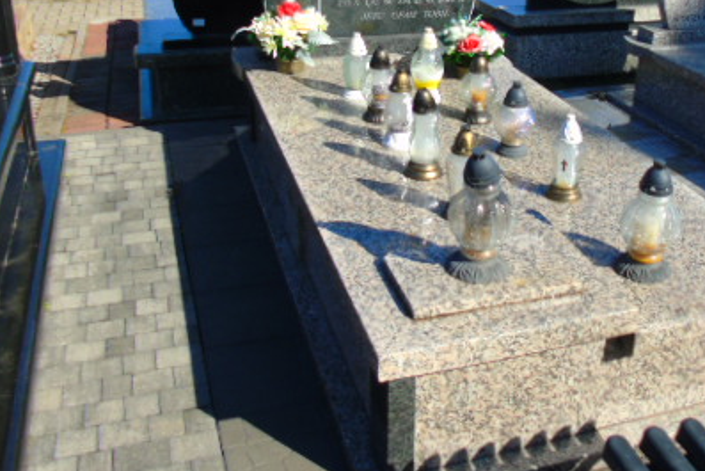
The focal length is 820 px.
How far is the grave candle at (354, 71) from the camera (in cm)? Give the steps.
Endpoints: (358, 32), (353, 101)
Actual span ≈ 27.5 cm
Span in the image = sqrt((358 - 353)^2 + (101 - 32)^2) = 69 px
Depth = focal length * actual span / span in the image = 820 * 27.5 / 69 = 326.8 cm
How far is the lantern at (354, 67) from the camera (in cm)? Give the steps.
Endpoints: (358, 32), (353, 101)
Actual span ≈ 27.5 cm
Span in the image = sqrt((358 - 353)^2 + (101 - 32)^2) = 69 px
Depth = focal length * actual span / span in the image = 820 * 27.5 / 69 = 326.8 cm
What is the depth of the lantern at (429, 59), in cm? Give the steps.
Endpoints: (430, 27), (430, 91)
Actual span ≈ 26.4 cm
Span in the image = 91 - 27 = 64 px
Depth = focal length * actual span / span in the image = 820 * 26.4 / 64 = 338.2 cm
